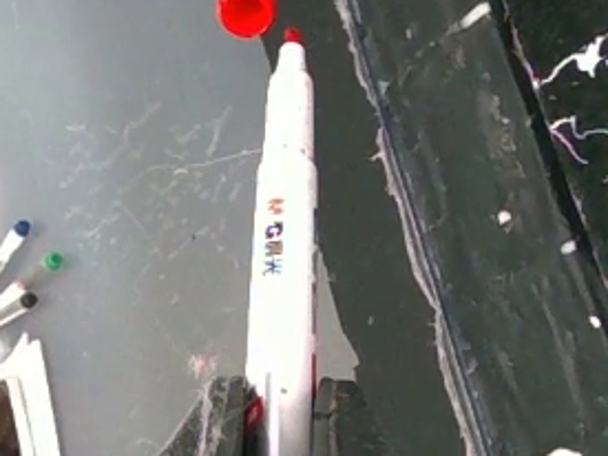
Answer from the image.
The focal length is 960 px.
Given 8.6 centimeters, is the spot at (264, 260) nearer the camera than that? Nope
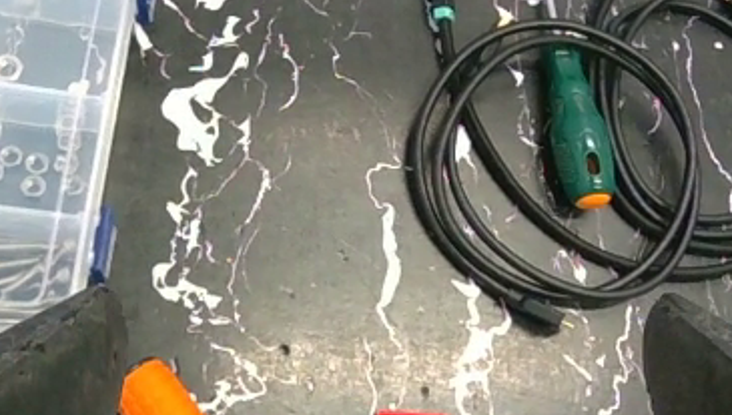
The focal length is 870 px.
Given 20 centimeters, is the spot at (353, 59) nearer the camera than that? Nope
